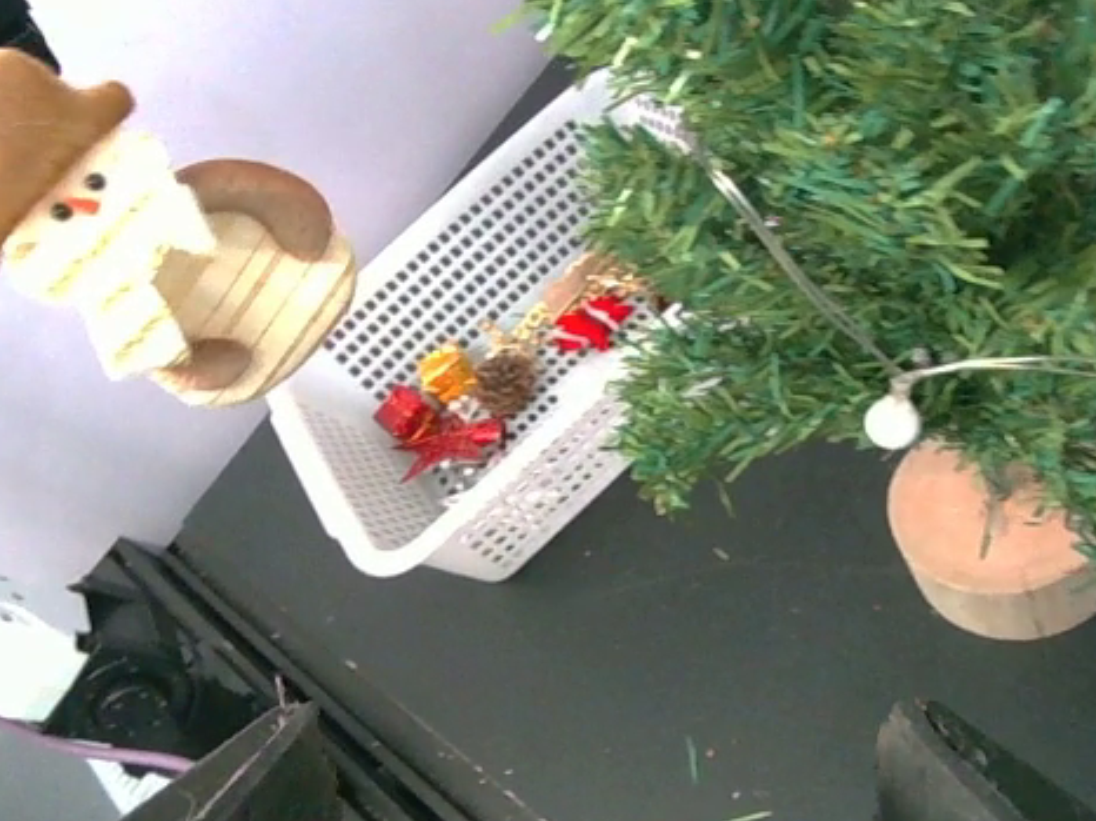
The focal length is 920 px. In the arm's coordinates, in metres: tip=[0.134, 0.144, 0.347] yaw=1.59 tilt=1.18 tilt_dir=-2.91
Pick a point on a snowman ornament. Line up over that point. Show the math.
Snowman ornament: pixel (121, 236)
Where the gripper would land: below the image
Gap right in the image ≈ -0.146 m
Gap up in the image ≈ 0.161 m
Image right, in the arm's axes = (cos(yaw), sin(yaw)) = (cos(1.59), sin(1.59)) = (-0.019, 1.000)
Image up, in the arm's axes = (-sin(yaw), cos(yaw)) = (-1.000, -0.019)
Move = gap right × image right + gap up × image up = -0.146 × (-0.019, 1.000) + 0.161 × (-1.000, -0.019) = (-0.158, -0.149) m
New position = tip + move = (0.134, 0.144) + (-0.158, -0.149) = (-0.024, -0.005) m
Distance to move = √((-0.158)² + (-0.149)²) = 0.217 m
Lined up before moving (within 0.02 m)? 0.217 ≥ 0.02, so no
